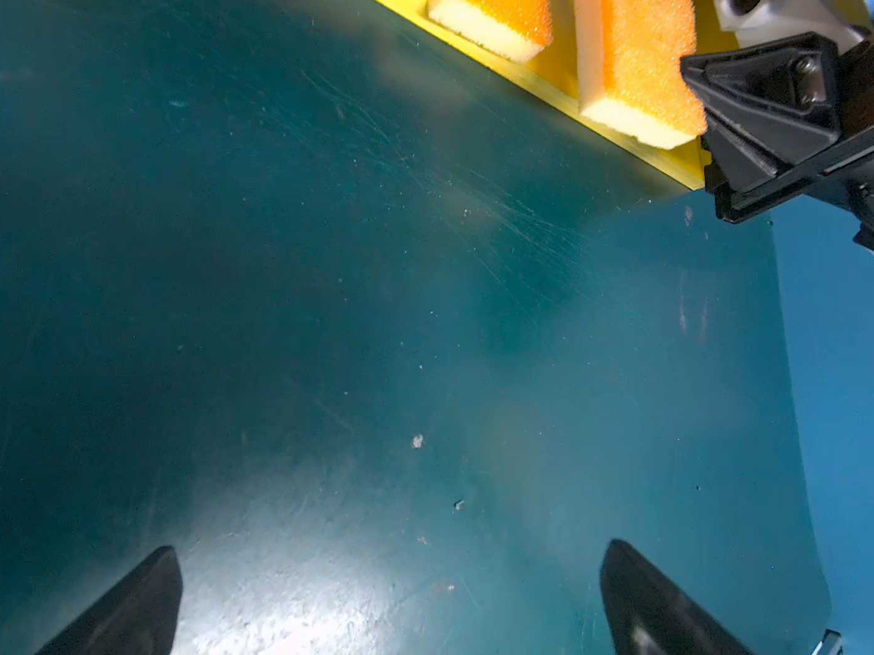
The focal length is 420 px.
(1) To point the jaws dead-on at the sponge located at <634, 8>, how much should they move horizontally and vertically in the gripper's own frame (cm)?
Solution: 12.4 to the right / 12.2 up
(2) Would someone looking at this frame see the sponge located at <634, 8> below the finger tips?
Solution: no
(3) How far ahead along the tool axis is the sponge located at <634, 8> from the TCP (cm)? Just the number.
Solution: 18.6
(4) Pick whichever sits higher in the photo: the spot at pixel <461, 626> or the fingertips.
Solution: the fingertips
